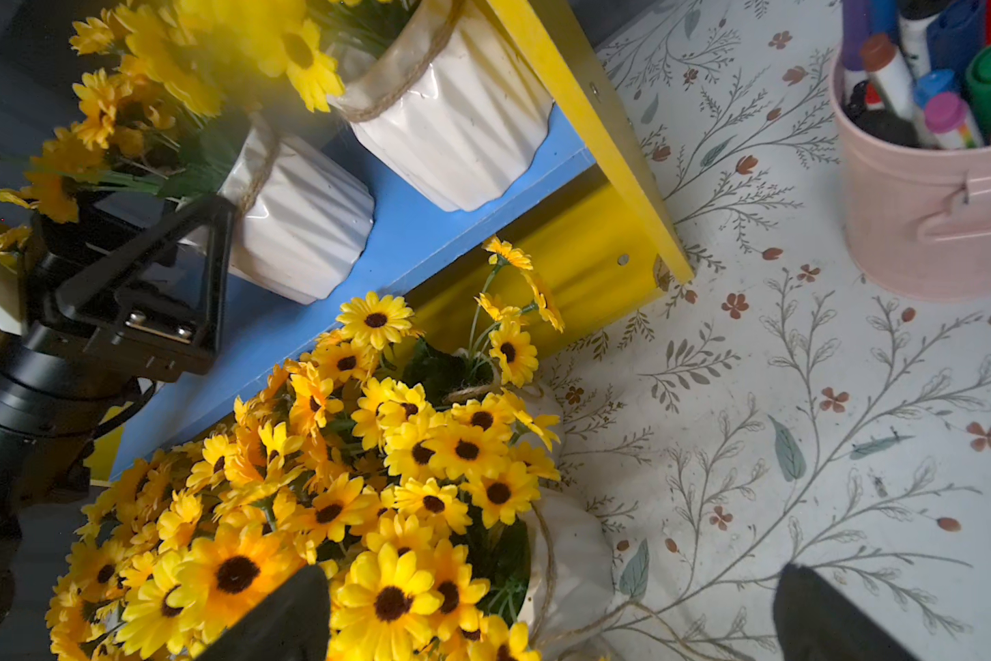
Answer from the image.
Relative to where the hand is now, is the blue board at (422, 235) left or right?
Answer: left
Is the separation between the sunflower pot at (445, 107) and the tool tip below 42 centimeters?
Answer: Yes
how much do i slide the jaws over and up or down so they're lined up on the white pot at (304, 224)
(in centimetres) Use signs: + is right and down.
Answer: -15.8, -1.7
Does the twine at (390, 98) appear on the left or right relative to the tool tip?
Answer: left
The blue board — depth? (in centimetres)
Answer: 27.4
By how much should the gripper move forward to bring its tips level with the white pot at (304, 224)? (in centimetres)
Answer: 21.4
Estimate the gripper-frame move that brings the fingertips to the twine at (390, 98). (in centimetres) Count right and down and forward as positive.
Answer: -7.4, -8.3, 15.5
